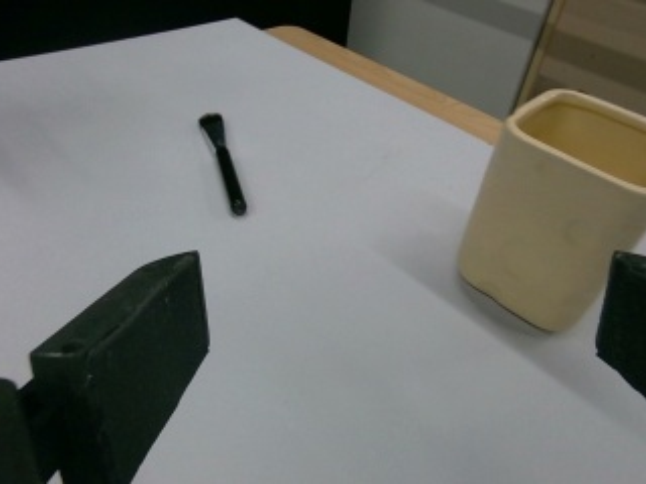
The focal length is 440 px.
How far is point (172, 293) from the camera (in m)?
0.079
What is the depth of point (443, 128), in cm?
43.5
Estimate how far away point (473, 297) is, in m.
0.275
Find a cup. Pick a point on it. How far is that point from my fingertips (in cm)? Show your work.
Where the fingertips would meet: at (397, 267), depth ≈ 11.2 cm
Cup: at (570, 130), depth ≈ 26.0 cm
Forward = object depth − fingertip depth = 26.0 − 11.2 = 14.8 cm
Right of the fingertips ≈ 11.5 cm
Down from the fingertips ≈ -7.3 cm
Distance = √(forward² + right² + down²) = √(14.8² + 11.5² + (-7.3)²) = 20.1 cm
